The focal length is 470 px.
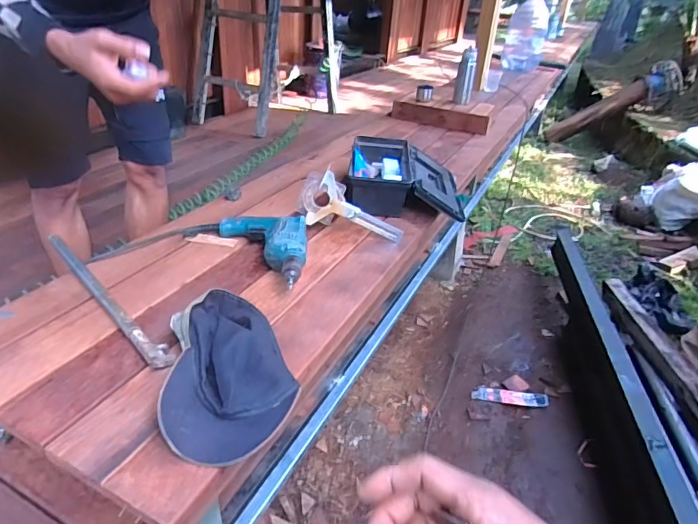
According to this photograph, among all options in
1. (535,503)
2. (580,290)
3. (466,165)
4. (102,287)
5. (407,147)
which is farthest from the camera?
(580,290)

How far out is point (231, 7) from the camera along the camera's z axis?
8.222 feet

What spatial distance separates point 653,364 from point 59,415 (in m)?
2.02

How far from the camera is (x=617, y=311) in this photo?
2107 mm

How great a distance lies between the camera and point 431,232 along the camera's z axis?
1689 millimetres

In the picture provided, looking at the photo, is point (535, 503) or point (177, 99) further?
point (177, 99)

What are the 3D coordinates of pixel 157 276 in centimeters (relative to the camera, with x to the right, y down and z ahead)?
(-32.0, 2.4, 78.6)

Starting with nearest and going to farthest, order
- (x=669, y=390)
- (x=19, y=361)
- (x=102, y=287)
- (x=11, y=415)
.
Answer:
(x=11, y=415)
(x=19, y=361)
(x=102, y=287)
(x=669, y=390)

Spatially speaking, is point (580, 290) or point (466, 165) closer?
point (466, 165)

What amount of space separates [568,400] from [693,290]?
1096 mm

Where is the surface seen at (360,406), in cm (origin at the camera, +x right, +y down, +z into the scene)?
(4.6, 56.9, 185.6)

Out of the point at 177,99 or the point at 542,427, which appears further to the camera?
the point at 177,99

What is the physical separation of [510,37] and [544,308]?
1491mm

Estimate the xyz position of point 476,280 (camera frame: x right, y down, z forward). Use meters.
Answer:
(0.715, 0.103, 2.631)

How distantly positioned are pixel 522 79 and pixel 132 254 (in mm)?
2427

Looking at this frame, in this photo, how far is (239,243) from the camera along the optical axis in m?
0.89

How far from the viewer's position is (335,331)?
71.7cm

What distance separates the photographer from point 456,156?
1375mm

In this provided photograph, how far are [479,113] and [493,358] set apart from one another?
1137 mm

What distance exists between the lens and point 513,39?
2.57m

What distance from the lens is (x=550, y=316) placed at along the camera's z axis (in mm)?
2400

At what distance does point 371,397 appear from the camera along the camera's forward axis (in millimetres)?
1890

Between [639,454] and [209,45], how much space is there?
2.56m
